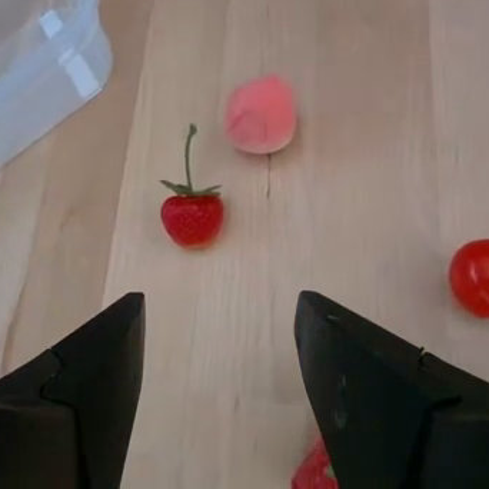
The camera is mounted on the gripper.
Along the tool axis, the small strawberry @ [192, 209] sits beyond the tool tip by 8.9 centimetres.
Taken left-right from the claw, the small strawberry @ [192, 209] is located 0.6 centimetres left.
